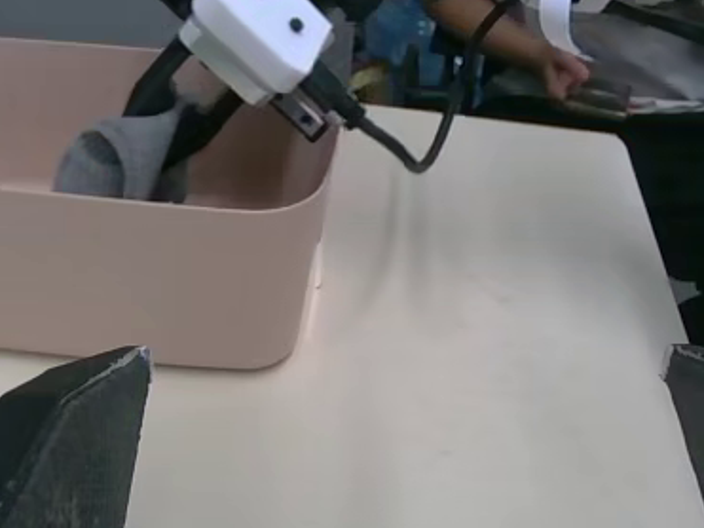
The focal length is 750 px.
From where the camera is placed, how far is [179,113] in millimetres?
346

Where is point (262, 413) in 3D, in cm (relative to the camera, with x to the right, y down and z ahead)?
(-4.0, 6.6, 32.9)

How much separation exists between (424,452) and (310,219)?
0.11m

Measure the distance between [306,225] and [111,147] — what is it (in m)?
0.10

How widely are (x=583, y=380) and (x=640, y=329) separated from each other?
58 millimetres

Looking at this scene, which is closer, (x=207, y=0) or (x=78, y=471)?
(x=78, y=471)

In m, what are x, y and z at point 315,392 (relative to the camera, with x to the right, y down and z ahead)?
(-0.017, 0.059, 0.343)

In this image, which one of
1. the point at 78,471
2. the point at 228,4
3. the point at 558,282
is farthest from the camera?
the point at 558,282

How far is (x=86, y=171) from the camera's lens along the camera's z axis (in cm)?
33.2

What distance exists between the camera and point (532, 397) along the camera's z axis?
1.146ft

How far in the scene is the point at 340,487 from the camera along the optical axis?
300 mm

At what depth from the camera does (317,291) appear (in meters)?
0.40

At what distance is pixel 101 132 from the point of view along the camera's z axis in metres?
0.33

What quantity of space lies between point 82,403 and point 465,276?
1.192 ft

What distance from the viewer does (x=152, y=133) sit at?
1.101 ft

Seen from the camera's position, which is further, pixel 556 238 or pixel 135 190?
pixel 556 238

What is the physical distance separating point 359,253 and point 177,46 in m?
0.17

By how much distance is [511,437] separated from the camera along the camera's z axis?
32.7 cm

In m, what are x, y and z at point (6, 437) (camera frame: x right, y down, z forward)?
(-0.032, 0.016, 0.068)

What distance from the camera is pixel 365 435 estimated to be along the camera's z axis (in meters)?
0.32

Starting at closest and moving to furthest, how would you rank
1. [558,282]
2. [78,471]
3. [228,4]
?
1. [78,471]
2. [228,4]
3. [558,282]

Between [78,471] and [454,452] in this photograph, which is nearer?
[78,471]

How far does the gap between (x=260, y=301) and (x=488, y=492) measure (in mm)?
122
